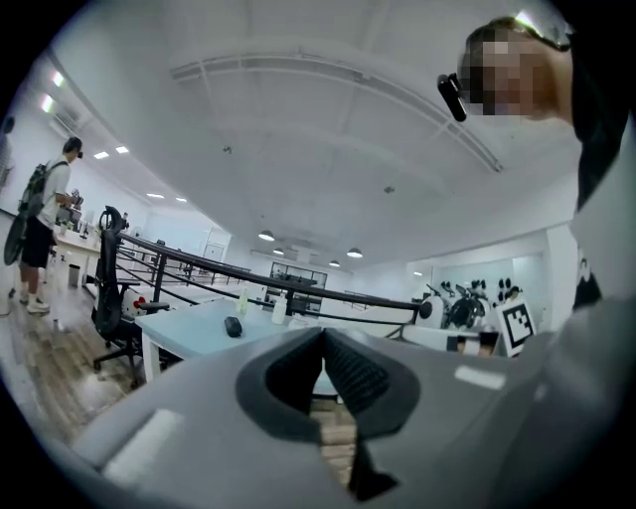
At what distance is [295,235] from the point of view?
649.7 centimetres

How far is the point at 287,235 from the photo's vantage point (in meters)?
6.616

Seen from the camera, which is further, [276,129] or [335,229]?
[335,229]

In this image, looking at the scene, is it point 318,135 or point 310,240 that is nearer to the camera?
point 318,135

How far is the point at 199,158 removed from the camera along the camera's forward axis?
2394 mm

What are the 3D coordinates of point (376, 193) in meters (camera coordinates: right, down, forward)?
(1.324, -1.536, 3.508)

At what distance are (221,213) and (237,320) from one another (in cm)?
466.6

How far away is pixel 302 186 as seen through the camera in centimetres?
384.5

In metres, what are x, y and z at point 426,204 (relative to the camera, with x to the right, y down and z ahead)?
(2.640, -1.280, 3.288)

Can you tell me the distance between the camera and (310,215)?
5.000m

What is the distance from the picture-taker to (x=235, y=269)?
4.198 feet

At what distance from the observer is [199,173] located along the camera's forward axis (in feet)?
8.598

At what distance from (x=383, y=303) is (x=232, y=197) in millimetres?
4815

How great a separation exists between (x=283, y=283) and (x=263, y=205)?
4.355 m

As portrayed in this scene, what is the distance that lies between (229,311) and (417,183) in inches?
153.25

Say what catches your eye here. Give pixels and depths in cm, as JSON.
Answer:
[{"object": "case", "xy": [234, 326], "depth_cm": 58.9}]

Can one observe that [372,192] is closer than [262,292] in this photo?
Yes

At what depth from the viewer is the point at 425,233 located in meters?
3.620
